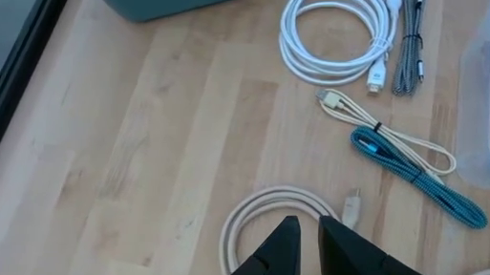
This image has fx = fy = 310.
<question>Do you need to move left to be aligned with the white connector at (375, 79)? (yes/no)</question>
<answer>no</answer>
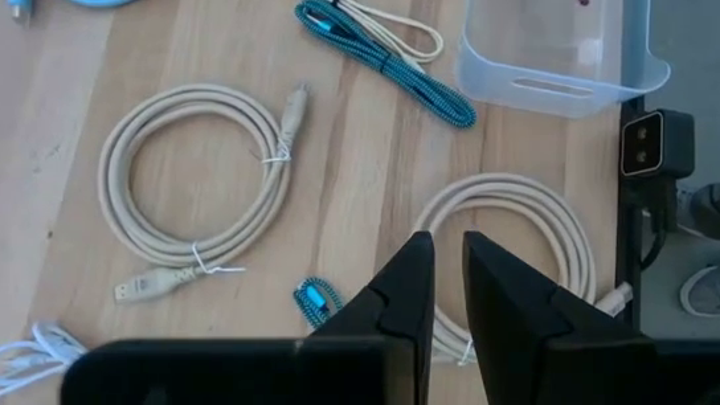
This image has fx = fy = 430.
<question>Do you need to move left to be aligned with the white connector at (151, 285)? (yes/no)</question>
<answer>yes</answer>
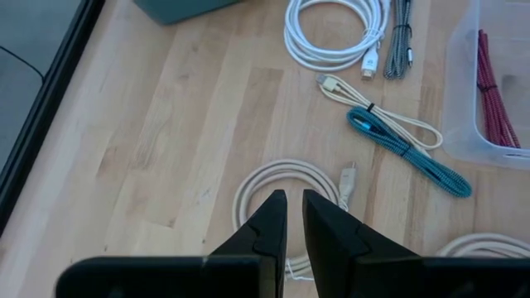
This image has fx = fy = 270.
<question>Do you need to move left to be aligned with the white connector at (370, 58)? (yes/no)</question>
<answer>no</answer>
